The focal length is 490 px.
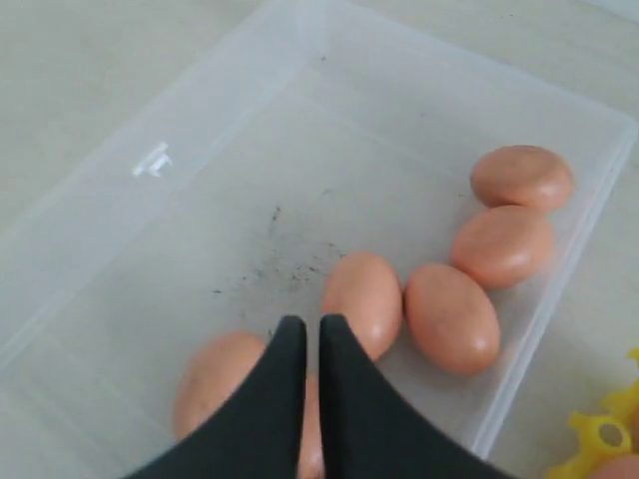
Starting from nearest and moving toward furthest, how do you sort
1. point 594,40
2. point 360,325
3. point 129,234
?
point 360,325 → point 129,234 → point 594,40

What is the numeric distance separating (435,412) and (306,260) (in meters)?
0.111

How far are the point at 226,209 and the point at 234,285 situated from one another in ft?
0.184

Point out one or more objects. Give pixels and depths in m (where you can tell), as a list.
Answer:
- clear box [151, 131]
- egg [364, 297]: 0.243 m

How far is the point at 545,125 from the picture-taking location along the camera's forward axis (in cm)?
36.0

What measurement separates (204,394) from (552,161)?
0.225m

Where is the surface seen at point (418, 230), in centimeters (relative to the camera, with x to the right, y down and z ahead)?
(6.4, 0.7, 31.2)

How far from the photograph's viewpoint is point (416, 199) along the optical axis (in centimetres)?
32.4

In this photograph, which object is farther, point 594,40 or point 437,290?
point 594,40

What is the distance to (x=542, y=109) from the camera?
0.369m

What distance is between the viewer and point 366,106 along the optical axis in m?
0.370

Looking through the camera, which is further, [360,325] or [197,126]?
[197,126]

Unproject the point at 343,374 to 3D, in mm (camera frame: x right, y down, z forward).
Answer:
(5, 28, 88)

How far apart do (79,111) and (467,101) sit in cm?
29.3

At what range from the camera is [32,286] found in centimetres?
29.7

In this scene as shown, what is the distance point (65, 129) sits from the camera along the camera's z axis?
1.198ft

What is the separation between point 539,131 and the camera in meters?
0.357

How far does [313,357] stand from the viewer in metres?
0.110
